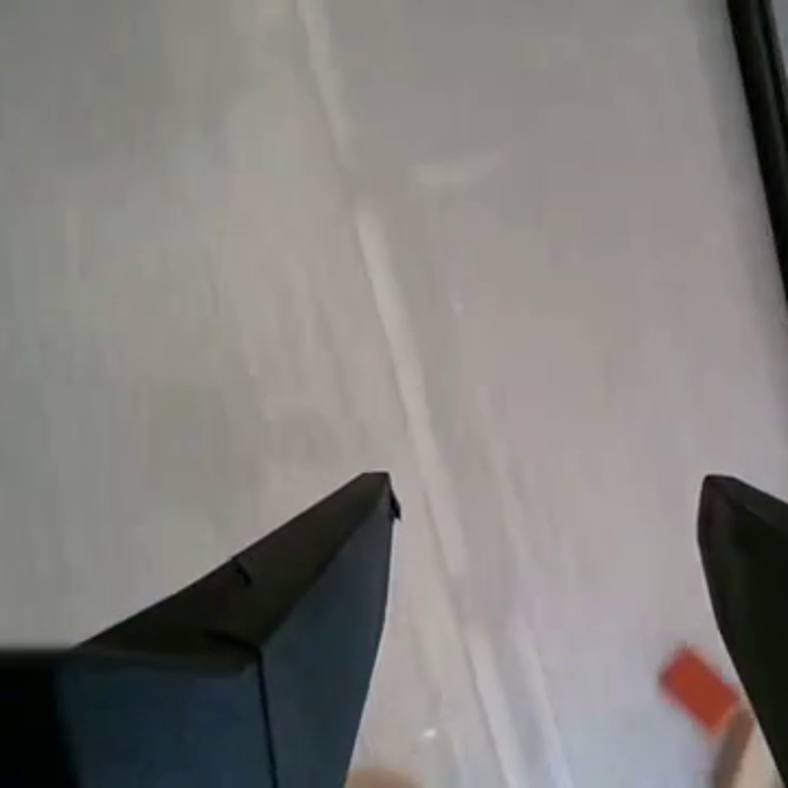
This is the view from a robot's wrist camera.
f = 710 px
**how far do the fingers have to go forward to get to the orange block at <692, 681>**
approximately 25.2 centimetres

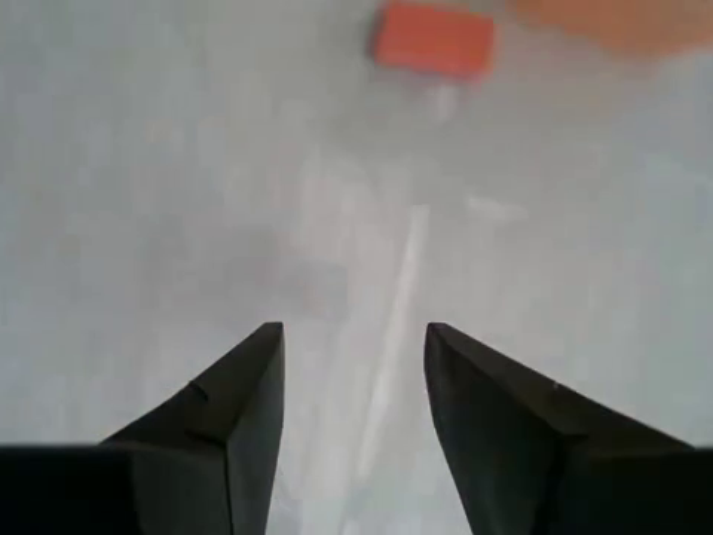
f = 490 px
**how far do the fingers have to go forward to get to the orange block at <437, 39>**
approximately 17.9 centimetres

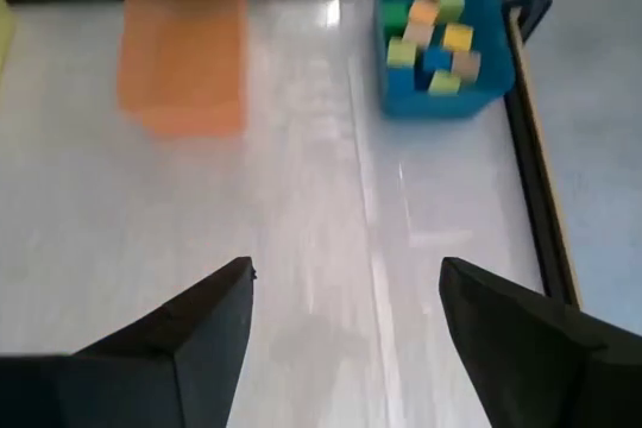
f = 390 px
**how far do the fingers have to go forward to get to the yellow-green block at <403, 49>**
approximately 36.9 centimetres

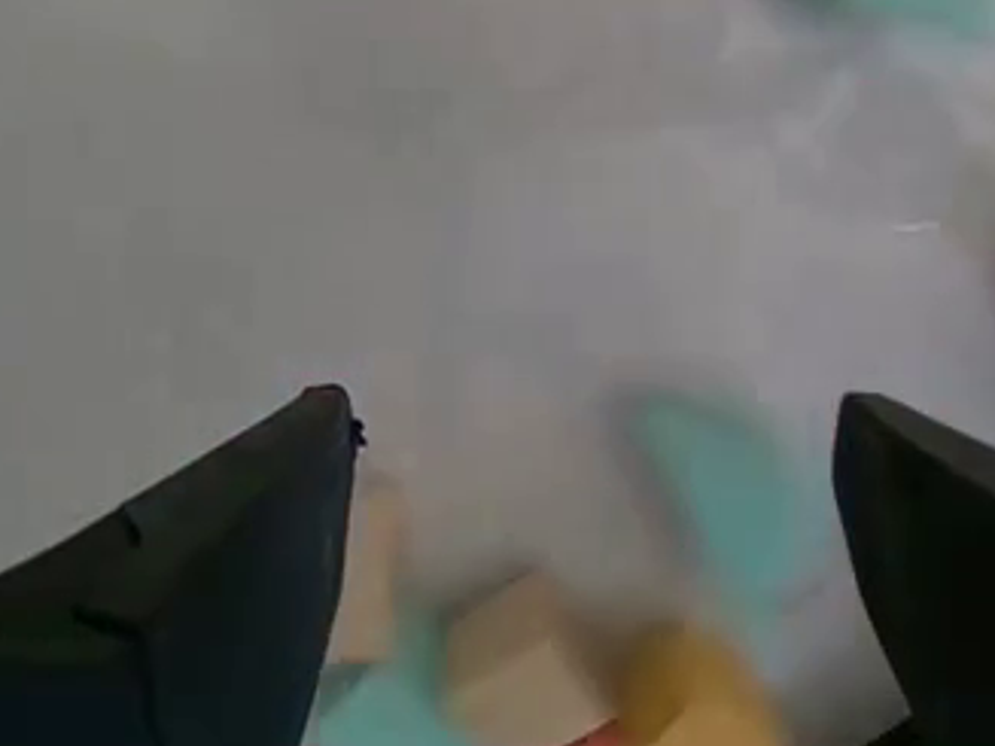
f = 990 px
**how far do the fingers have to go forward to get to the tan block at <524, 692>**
approximately 9.6 centimetres

